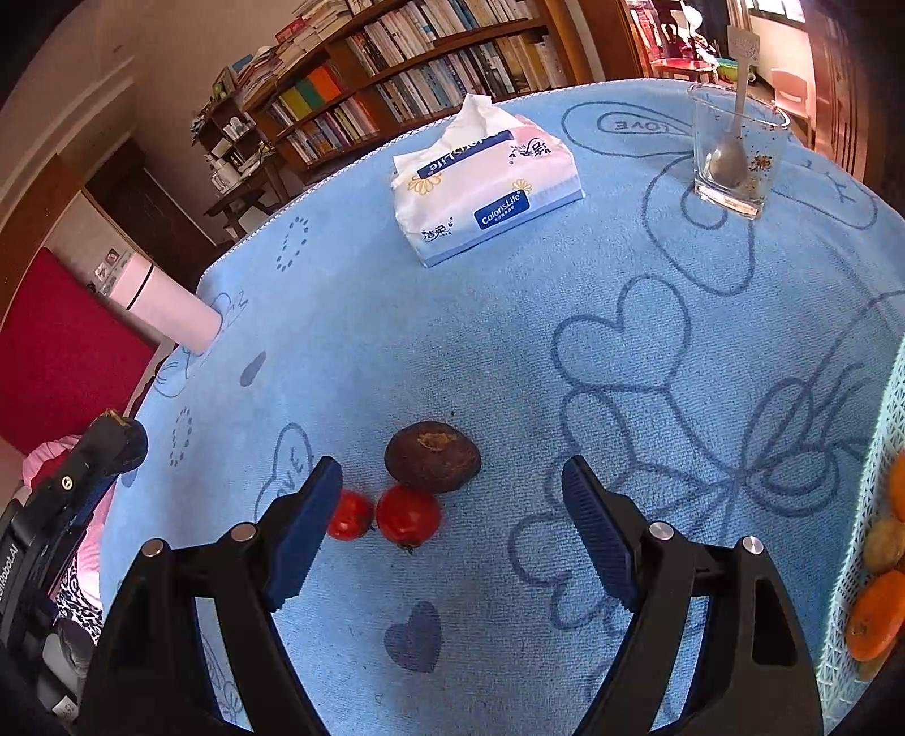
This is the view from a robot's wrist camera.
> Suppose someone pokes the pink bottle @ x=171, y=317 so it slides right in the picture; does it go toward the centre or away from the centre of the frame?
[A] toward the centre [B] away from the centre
A
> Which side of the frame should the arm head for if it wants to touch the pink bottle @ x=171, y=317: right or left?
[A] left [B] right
A
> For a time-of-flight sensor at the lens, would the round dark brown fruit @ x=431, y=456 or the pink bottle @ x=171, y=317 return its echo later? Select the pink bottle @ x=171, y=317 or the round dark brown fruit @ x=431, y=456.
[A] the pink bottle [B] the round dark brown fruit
A
